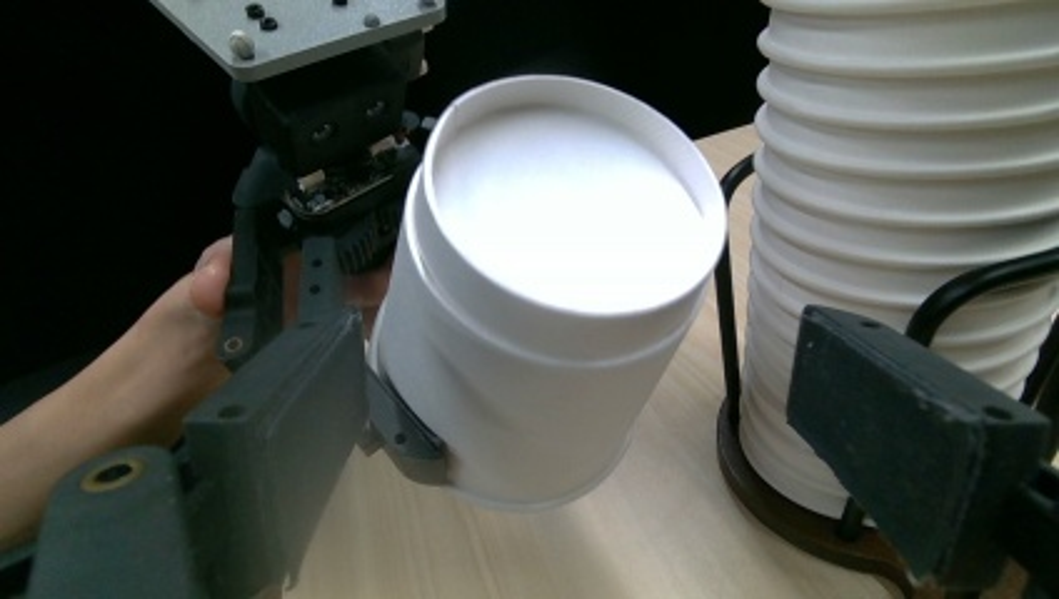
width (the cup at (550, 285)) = 6 cm.
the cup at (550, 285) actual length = 10 cm.
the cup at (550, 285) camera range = 10 cm.
